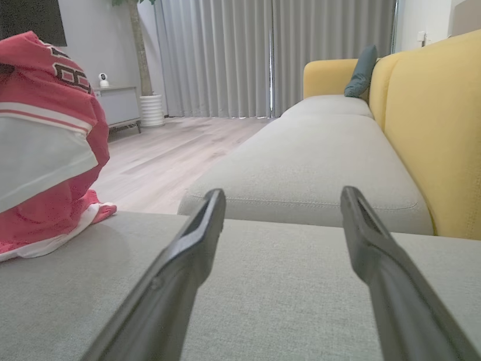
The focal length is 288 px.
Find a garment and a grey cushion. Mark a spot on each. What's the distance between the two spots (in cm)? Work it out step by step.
Garment: at (24, 144), depth ≈ 31.3 cm
Grey cushion: at (278, 291), depth ≈ 28.5 cm
Gap across the image ≈ 32.1 cm
Depth gap = 31.3 - 28.5 = 2.8 cm
Distance = √(gap across the image² + depth gap²) = √(32.1² + 2.8²) = 32.2 cm
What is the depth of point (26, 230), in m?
0.360
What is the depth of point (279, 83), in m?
3.749
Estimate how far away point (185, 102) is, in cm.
407.9
